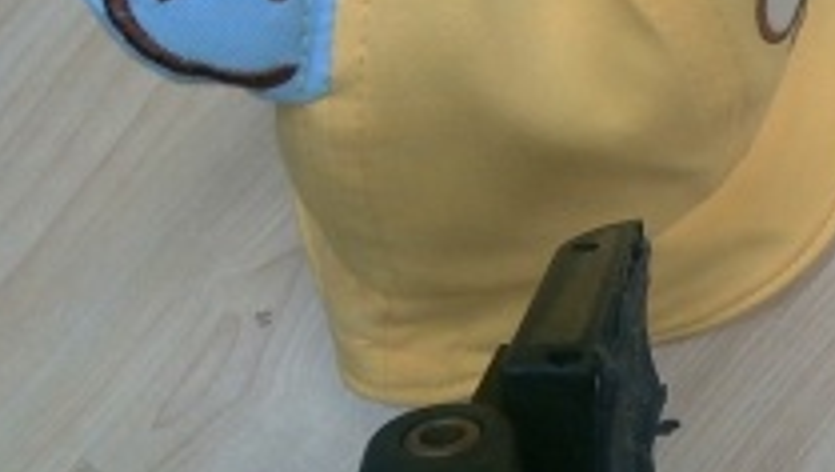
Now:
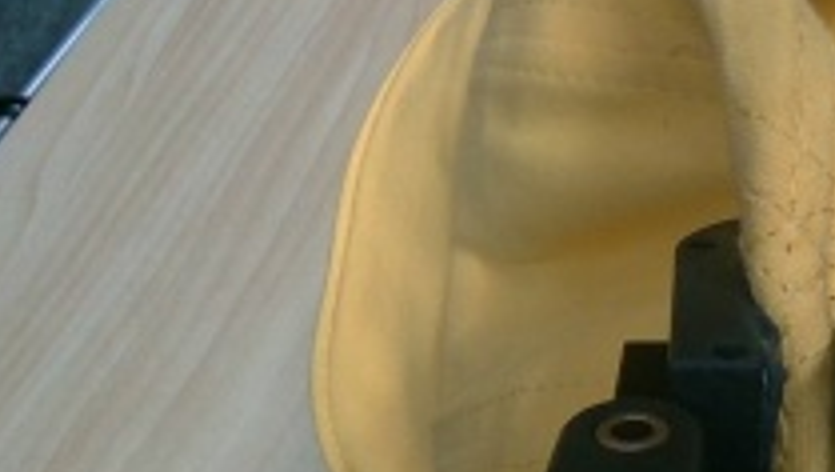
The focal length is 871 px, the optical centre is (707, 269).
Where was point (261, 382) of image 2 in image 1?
[100, 294]
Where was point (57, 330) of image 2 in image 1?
out of view
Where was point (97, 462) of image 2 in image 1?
out of view
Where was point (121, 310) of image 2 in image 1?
out of view
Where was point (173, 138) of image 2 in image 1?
out of view
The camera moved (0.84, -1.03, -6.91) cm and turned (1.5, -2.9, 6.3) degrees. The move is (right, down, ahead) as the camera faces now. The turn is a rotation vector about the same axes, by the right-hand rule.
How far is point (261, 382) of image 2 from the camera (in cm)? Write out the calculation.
Same point in image 1: (100, 294)
Lens distortion: small
Corrected for the turn = (100, 294) rotated by (-1.5, 2.9, -6.3) degrees = (169, 378)
Disparity in x = 169 − 261 = -92 px
Pixels from centre = 169 − 707 = -538 px
Depth = (focal length × move right − pixels from centre × move ahead) / disparity = (871 × 0.84 − (-538) × (-6.91)) / (-92) = (731.64 − 3717.58) / (-92) = -2985.94 / (-92) = 32.5 cm
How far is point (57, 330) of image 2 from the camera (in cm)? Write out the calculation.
Same point in image 1: out of view, so can't triangulate
Depth by eye ≈ 33.5 cm
